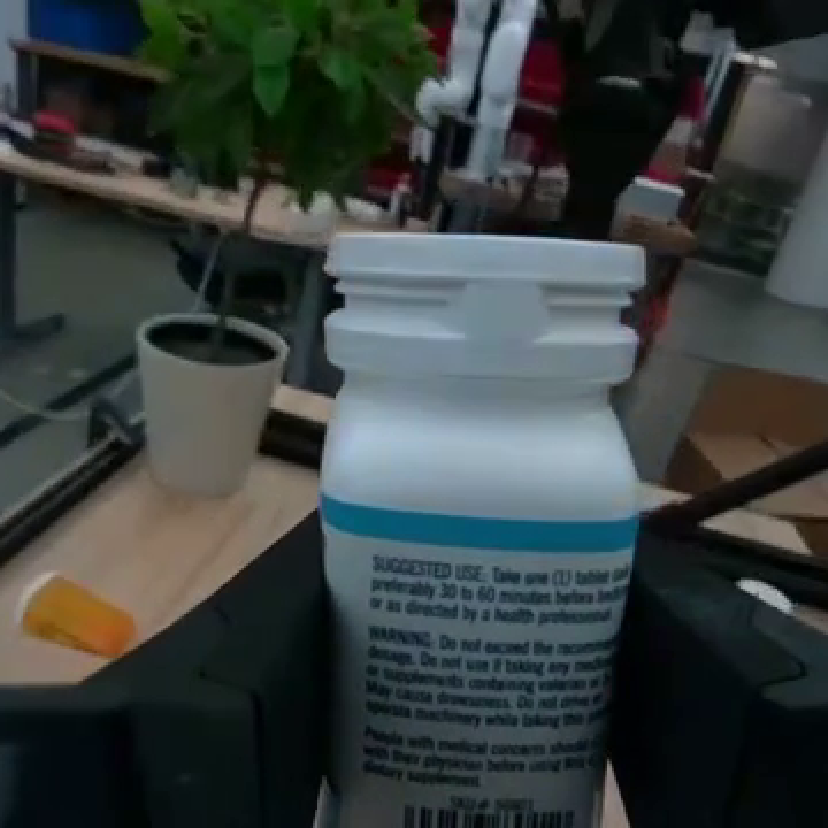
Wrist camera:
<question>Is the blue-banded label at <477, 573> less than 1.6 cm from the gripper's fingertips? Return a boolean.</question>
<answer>False</answer>
